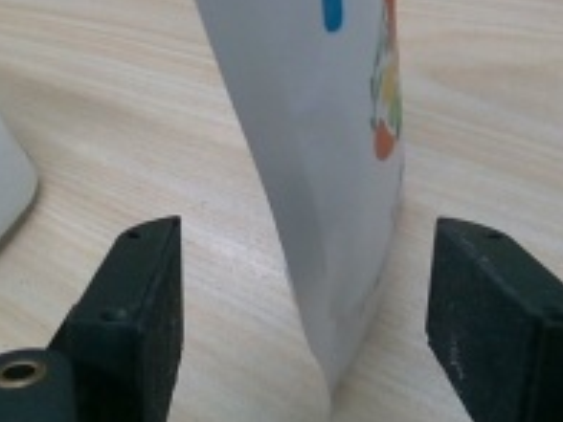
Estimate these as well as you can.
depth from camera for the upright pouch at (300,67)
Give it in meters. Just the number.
0.074
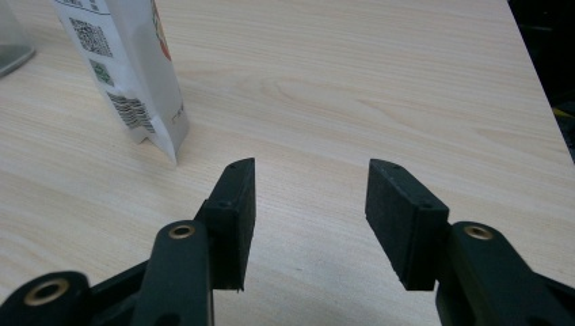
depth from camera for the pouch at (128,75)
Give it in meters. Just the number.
0.142
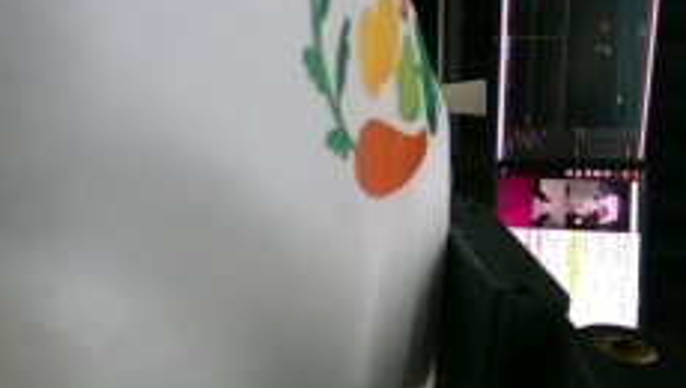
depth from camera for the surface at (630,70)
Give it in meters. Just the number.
2.444
